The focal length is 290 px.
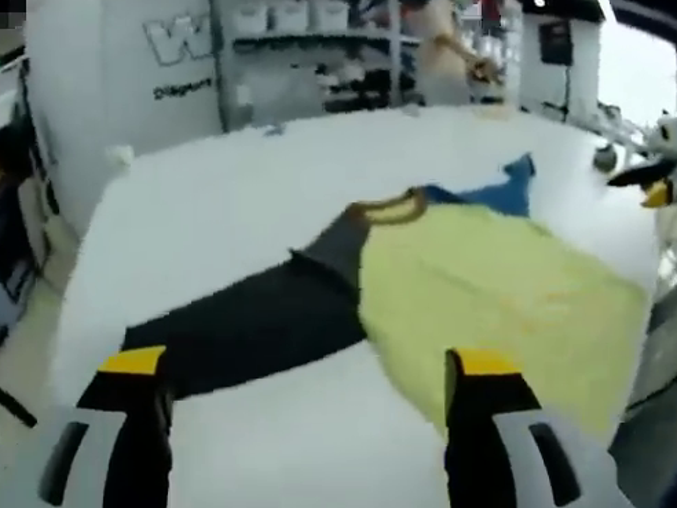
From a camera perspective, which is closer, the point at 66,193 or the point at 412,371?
the point at 412,371

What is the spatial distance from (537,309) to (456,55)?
1.699 m

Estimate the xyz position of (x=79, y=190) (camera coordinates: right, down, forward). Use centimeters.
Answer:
(-210.0, -46.2, 164.7)

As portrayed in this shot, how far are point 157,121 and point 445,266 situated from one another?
259.7 cm

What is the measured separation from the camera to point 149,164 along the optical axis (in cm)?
70.8

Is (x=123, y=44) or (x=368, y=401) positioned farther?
(x=123, y=44)

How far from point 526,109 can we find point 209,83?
2.610m

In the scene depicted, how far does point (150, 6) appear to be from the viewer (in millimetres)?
1367

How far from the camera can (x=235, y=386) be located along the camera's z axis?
8.63 inches

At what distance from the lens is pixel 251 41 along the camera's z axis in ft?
6.355

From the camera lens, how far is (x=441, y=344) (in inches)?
9.78

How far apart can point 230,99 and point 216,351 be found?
84.50 inches

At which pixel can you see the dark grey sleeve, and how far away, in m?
(255,320), 0.278 m

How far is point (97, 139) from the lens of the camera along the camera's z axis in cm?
156.9

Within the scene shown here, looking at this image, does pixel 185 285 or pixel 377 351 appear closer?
pixel 377 351

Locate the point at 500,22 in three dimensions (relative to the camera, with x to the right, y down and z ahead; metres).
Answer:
(2.516, -3.225, 2.772)

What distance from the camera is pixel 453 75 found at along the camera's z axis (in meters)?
1.408

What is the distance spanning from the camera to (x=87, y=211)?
1773 mm
